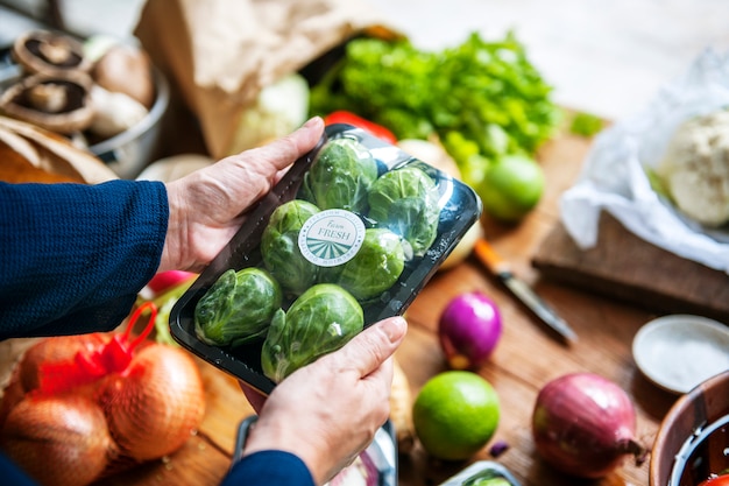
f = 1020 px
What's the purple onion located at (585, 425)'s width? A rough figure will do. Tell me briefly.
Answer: Roughly 9cm.
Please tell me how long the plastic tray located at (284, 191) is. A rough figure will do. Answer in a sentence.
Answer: I'd say 21cm.
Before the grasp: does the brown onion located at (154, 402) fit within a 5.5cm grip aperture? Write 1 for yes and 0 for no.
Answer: 0
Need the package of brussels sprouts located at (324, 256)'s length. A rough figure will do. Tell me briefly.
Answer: About 19cm.
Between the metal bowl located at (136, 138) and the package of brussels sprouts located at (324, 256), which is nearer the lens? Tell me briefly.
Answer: The package of brussels sprouts, it seems.
